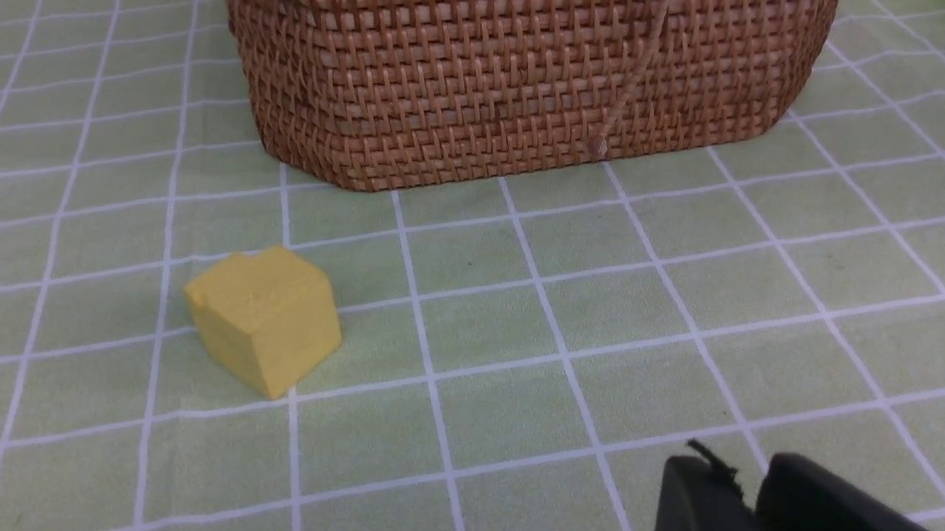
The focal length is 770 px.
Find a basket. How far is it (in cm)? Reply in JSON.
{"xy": [415, 92], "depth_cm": 30.8}
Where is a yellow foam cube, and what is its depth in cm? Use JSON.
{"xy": [263, 309], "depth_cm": 24.4}
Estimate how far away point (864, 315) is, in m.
0.276
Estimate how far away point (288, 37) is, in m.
0.301
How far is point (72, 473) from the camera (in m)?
0.247
